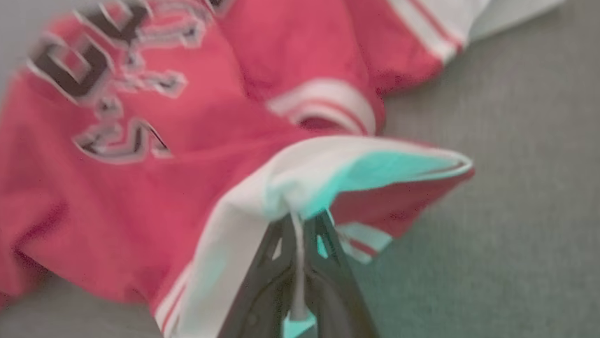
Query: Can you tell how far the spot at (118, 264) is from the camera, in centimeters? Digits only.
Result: 17.0
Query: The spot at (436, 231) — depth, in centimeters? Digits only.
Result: 15.8
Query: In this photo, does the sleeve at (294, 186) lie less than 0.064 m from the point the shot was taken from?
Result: no
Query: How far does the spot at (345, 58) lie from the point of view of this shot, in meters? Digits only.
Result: 0.167
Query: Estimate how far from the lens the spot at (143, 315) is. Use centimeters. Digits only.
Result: 18.6
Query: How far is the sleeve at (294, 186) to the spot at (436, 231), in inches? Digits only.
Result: 3.7
